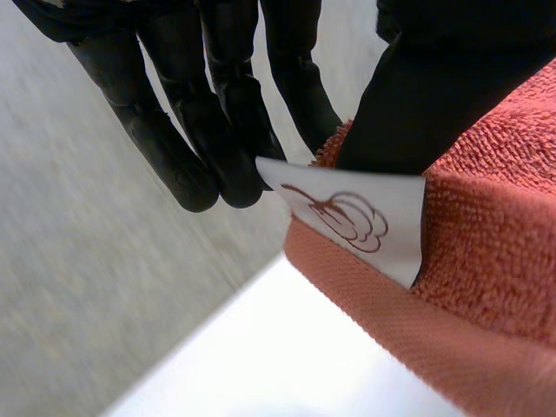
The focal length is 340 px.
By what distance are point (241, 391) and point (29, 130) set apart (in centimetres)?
53.6

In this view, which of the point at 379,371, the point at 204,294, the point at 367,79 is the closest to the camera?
the point at 379,371

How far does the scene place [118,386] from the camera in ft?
2.02

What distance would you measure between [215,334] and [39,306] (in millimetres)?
304

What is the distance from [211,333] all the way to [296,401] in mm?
244

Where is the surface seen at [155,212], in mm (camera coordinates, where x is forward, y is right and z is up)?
(641, -233, -2)

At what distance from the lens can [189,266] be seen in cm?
68.0

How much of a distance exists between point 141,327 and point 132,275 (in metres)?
0.10

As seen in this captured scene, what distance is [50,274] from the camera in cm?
55.6

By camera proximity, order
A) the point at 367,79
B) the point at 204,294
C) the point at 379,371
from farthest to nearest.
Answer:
the point at 367,79 > the point at 204,294 > the point at 379,371

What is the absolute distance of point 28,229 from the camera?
539 mm

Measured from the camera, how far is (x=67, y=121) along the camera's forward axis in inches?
22.05

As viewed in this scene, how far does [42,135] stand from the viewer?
544 millimetres

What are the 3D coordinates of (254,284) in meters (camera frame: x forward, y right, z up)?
(0.770, -0.054, -0.165)

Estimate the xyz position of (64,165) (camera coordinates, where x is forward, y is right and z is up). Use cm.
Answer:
(56.2, -35.5, 7.6)

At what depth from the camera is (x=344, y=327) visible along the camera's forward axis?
587 millimetres

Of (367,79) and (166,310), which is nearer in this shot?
(166,310)

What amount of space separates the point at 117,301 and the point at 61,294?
9.0cm

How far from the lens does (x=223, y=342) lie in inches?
25.48

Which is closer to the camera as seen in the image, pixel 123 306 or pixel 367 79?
pixel 123 306

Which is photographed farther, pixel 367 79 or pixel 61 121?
pixel 367 79

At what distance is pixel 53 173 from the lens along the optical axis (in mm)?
554

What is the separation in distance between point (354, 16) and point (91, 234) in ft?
2.82
